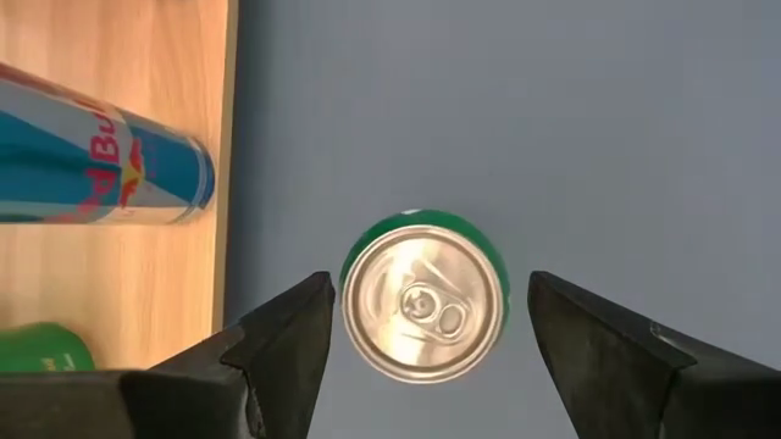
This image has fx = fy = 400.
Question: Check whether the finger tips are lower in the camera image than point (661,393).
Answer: no

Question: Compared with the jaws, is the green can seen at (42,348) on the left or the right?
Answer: left

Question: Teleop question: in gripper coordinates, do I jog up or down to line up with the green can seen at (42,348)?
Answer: down

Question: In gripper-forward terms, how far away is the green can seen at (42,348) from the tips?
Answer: around 6 cm

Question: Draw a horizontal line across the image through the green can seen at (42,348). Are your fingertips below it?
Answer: no

